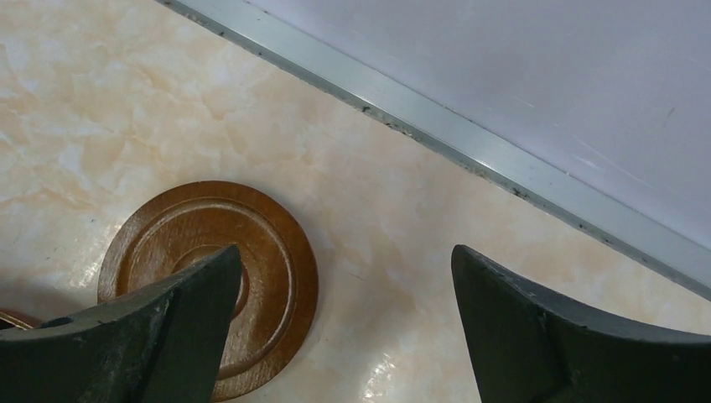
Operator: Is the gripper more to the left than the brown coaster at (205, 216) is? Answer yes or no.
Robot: No
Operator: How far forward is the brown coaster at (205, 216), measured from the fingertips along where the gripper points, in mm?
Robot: 36 mm
